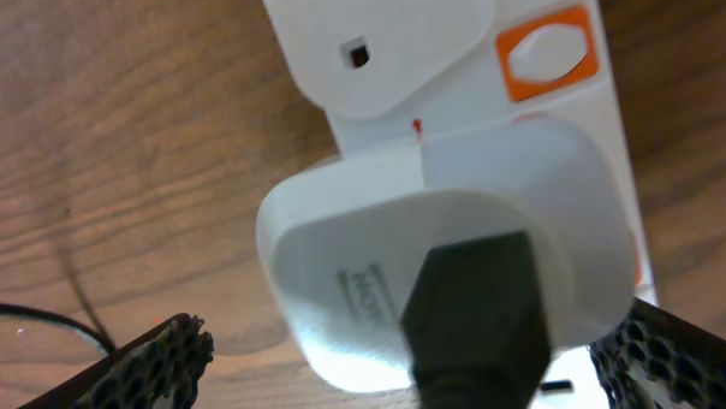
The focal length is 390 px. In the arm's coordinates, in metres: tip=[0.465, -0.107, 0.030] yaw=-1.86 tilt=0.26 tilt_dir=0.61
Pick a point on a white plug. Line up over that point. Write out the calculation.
White plug: at (349, 276)
Where the gripper would land: (380, 334)
Gap right in the image ≈ -0.001 m
Gap up in the image ≈ 0.026 m
Image right, in the arm's axes = (cos(yaw), sin(yaw)) = (cos(-1.86), sin(-1.86)) = (-0.285, -0.958)
Image up, in the arm's axes = (-sin(yaw), cos(yaw)) = (0.958, -0.285)
Move = gap right * image right + gap up * image up = -0.001 * (-0.285, -0.958) + 0.026 * (0.958, -0.285) = (0.025, -0.006) m
Target = tip + move = (0.465, -0.107) + (0.025, -0.006) = (0.490, -0.113) m
Distance to move = sqrt(0.025^2 + (-0.006)^2) = 0.026 m
Lined up to begin with (within 0.02 m)? 0.026 >= 0.02, so no
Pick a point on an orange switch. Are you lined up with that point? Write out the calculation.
Orange switch: at (547, 54)
Where the gripper would land: (380, 334)
Gap right in the image ≈ 0.034 m
Gap up in the image ≈ 0.065 m
Image right, in the arm's axes = (cos(yaw), sin(yaw)) = (cos(-1.86), sin(-1.86)) = (-0.285, -0.958)
Image up, in the arm's axes = (-sin(yaw), cos(yaw)) = (0.958, -0.285)
Move = gap right * image right + gap up * image up = 0.034 * (-0.285, -0.958) + 0.065 * (0.958, -0.285) = (0.053, -0.051) m
Target = tip + move = (0.465, -0.107) + (0.053, -0.051) = (0.518, -0.158) m
Distance to move = sqrt(0.053^2 + (-0.051)^2) = 0.074 m
Lined up (within 0.02 m)? 0.074 >= 0.02, so no
